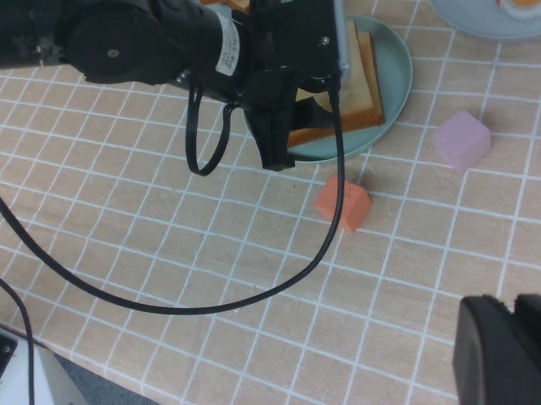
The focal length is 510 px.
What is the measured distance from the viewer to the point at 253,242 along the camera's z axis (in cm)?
51.8

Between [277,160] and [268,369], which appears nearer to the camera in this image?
[277,160]

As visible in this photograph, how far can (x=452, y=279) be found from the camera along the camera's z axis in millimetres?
427

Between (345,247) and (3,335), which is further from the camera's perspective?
(3,335)

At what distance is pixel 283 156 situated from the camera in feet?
1.33

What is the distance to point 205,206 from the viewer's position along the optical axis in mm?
561

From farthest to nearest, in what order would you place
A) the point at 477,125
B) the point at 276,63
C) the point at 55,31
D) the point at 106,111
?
the point at 106,111 → the point at 477,125 → the point at 276,63 → the point at 55,31

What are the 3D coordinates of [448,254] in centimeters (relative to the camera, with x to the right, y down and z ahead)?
(15.5, 4.5, 43.8)

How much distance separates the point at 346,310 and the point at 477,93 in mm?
246

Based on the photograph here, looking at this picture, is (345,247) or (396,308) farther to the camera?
(345,247)

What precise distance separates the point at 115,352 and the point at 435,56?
44.9 centimetres

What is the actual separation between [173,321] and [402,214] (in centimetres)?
24.9

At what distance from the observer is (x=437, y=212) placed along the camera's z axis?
458 millimetres

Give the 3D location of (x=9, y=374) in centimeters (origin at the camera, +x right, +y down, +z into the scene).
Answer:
(-27.3, 18.1, 55.3)

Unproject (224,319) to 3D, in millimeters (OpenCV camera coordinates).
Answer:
(-45, 114, 495)

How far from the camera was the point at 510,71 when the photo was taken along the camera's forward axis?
0.49 metres

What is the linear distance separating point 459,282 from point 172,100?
412 mm

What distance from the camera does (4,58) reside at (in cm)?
28.2

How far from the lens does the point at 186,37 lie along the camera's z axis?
1.033 feet

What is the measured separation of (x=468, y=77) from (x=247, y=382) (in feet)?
1.19

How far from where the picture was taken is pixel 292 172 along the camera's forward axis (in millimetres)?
536

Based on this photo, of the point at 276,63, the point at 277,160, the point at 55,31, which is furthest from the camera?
the point at 277,160

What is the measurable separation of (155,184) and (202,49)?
30.0 cm
